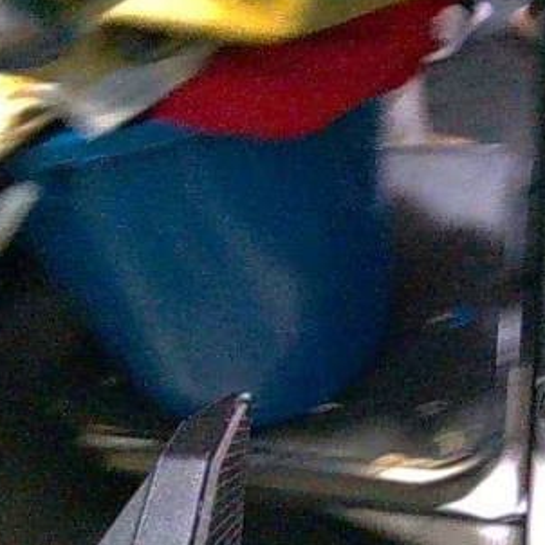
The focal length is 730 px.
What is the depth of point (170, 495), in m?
0.084
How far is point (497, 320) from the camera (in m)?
0.564
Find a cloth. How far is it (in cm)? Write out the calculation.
Position in the image: (267, 92)
Edge pixels: (159, 118), (435, 48)
Span in the image = √((435 − 159)² + (118 − 48)²) = 285 px
True span ≈ 14.3 cm
Distance from the camera = focal length × true span / span in the image = 730 × 14.3 / 285 = 36.6 cm
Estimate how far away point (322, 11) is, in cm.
30.0
